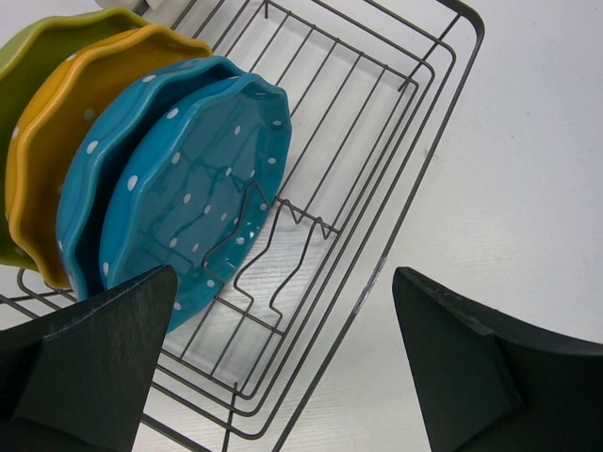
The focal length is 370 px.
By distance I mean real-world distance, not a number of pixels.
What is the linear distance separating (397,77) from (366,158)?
10.8 centimetres

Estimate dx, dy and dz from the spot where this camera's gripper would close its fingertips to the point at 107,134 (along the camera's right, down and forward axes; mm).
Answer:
(-86, -64, 26)

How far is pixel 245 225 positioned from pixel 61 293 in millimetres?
174

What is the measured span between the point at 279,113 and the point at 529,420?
0.251 meters

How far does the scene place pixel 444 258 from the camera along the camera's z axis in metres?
0.384

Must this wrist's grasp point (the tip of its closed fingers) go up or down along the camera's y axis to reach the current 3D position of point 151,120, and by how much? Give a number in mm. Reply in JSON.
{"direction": "up", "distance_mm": 74}

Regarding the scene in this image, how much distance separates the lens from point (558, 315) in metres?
0.384

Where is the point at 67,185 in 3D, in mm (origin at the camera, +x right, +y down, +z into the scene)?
(-114, -23, 182)

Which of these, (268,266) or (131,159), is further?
(268,266)

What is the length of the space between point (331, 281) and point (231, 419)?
15.6 centimetres

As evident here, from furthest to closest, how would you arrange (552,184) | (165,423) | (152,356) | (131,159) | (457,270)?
(552,184) > (457,270) > (165,423) > (131,159) > (152,356)

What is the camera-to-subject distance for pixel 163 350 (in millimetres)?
330

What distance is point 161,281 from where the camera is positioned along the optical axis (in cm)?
13.6

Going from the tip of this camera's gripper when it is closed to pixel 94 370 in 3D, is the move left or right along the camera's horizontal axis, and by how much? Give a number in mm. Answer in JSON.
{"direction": "left", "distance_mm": 45}

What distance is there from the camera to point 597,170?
42.4 centimetres

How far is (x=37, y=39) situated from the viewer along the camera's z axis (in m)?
0.187

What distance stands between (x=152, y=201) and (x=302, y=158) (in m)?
0.217

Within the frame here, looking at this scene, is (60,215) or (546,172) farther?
(546,172)

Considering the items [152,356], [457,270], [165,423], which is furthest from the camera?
[457,270]

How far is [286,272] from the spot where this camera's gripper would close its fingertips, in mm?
214

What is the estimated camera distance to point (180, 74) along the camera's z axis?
0.634 ft

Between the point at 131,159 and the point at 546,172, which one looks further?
the point at 546,172

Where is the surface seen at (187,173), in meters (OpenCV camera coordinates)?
(-0.066, -0.035, 0.221)

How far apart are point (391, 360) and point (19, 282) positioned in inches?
13.21

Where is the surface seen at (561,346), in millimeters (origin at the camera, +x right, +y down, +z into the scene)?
(50, 21, 68)

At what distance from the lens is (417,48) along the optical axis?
43.0 centimetres

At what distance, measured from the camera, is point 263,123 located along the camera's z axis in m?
0.282
